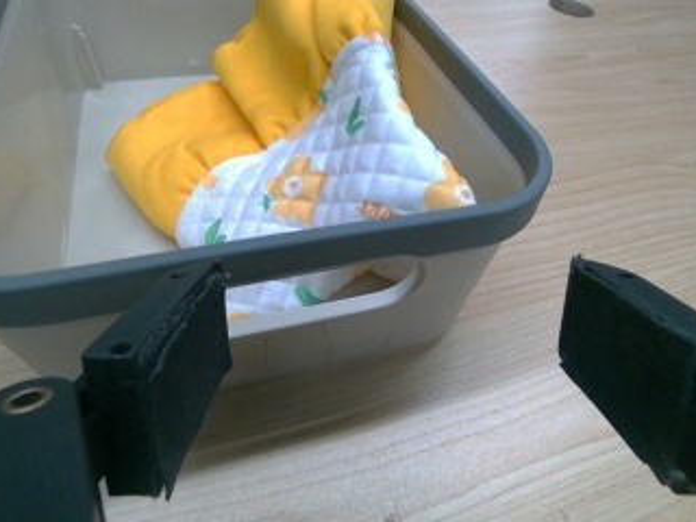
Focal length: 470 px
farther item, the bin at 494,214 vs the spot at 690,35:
The spot at 690,35.
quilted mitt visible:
Yes.
